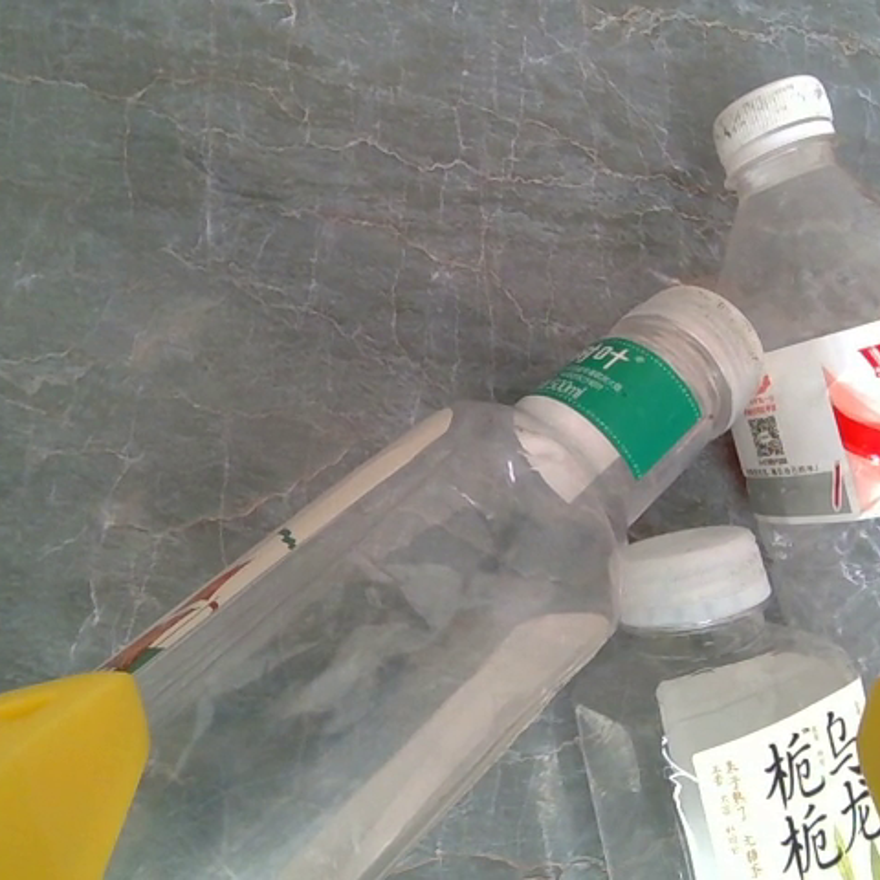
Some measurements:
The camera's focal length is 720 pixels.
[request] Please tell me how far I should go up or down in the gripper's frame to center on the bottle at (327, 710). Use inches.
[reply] 1.1 in down.
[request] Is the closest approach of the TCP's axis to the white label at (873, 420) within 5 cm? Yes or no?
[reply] No.
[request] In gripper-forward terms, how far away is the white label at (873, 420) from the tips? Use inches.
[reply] 3.9 in.
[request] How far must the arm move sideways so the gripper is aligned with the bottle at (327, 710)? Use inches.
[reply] 1.2 in left.
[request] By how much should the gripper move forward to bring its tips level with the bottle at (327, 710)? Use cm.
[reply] 2.6 cm.
